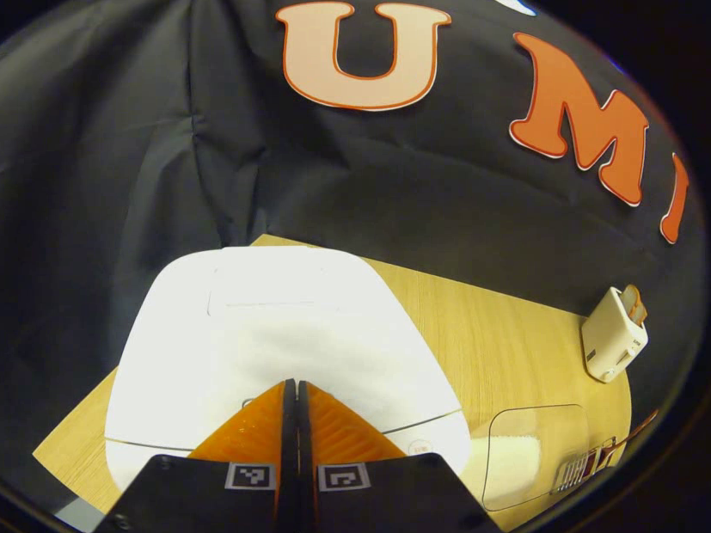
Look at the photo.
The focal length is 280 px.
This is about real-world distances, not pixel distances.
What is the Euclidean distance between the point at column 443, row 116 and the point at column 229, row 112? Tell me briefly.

Roughly 46.8 centimetres.

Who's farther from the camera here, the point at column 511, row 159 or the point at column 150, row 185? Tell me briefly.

The point at column 150, row 185.

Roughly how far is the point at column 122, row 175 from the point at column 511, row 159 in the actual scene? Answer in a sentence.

My estimate is 78.4 centimetres.

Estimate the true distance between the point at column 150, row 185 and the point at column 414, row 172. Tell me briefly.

About 57.6 centimetres, straight-line.

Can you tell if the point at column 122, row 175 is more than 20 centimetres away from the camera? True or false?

true

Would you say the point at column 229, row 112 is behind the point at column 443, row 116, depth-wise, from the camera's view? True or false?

true

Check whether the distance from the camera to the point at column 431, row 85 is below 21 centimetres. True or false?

false

